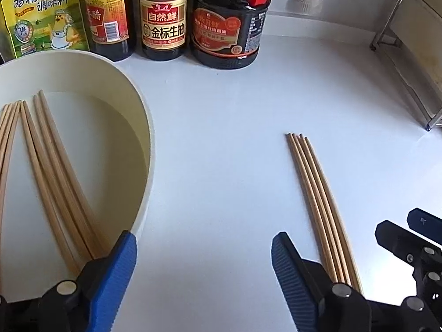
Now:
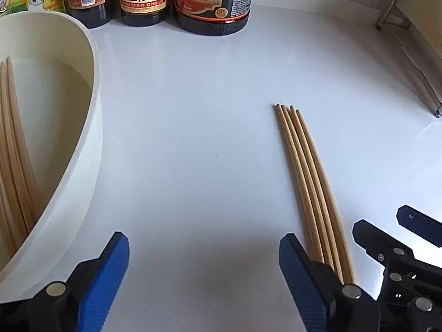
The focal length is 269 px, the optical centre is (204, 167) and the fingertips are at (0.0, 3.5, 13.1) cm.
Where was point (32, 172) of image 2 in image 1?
[87, 202]
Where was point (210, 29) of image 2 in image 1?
[225, 63]
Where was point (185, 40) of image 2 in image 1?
[202, 74]
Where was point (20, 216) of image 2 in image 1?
[83, 245]
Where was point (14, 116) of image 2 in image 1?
[58, 147]
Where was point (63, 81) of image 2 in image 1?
[102, 116]
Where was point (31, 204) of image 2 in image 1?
[92, 233]
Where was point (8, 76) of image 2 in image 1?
[43, 108]
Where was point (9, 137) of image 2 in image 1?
[57, 167]
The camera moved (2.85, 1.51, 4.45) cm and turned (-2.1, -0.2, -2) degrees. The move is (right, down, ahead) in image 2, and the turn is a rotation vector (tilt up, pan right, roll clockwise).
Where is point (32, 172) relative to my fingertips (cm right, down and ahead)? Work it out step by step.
Match in image 1: (87, 202)
Lens distortion: too large to triangulate
Estimated depth: about 17.9 cm
Right of the camera: about -13.4 cm
Down from the camera: about 0.4 cm
From the fingertips = (right, down, depth) - fingertips = (-13.4, 0.4, 17.9) - (0.0, 3.5, 13.1) = (-13.4, -3.1, 4.8) cm
Between the fingers? no
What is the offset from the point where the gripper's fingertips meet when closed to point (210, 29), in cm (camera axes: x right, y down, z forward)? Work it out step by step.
Match in image 1: (225, 63)
Lens distortion: too large to triangulate
Estimated depth: about 29.5 cm
Right of the camera: about 0.7 cm
Down from the camera: about -16.7 cm
From the fingertips = (right, down, depth) - fingertips = (0.7, -16.7, 29.5) - (0.0, 3.5, 13.1) = (0.7, -20.2, 16.4) cm
Between the fingers? no
